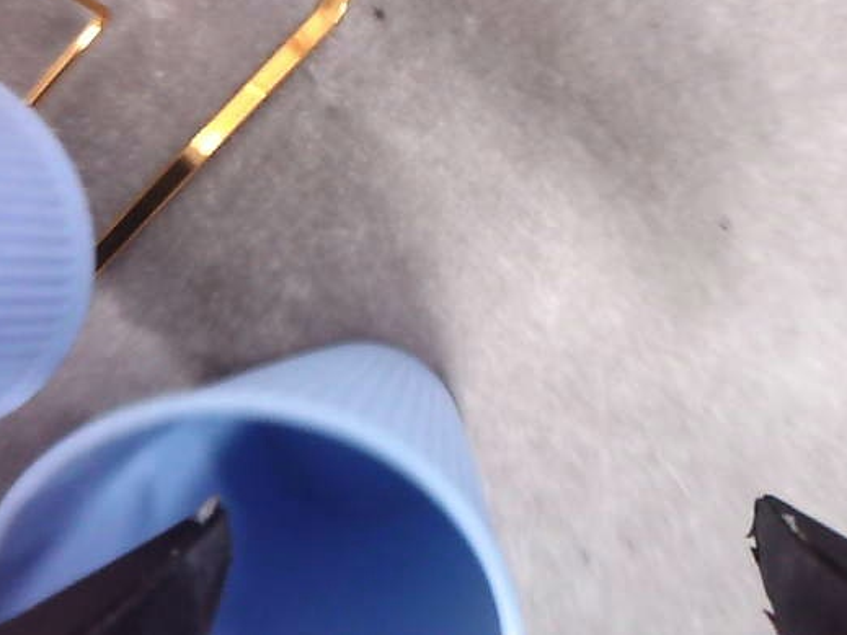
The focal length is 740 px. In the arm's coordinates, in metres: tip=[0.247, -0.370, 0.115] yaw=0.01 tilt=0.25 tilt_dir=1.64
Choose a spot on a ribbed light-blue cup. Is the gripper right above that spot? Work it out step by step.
Ribbed light-blue cup: pixel (26, 230)
Where the gripper would land: (503, 412)
Gap right in the picture ≈ -0.094 m
Gap up in the picture ≈ 0.051 m
Picture right, in the arm's axes = (cos(yaw), sin(yaw)) = (cos(0.01), sin(0.01)) = (1.000, 0.010)
Picture up, in the arm's axes = (-sin(yaw), cos(yaw)) = (-0.010, 1.000)
Move = gap right × picture right + gap up × picture up = -0.094 × (1.000, 0.010) + 0.051 × (-0.010, 1.000) = (-0.095, 0.050) m
New position = tip + move = (0.247, -0.370) + (-0.095, 0.050) = (0.152, -0.320) m
Length of the move = √((-0.095)² + 0.050²) = 0.107 m
Lined up (within 0.02 m)? 0.107 ≥ 0.02, so no
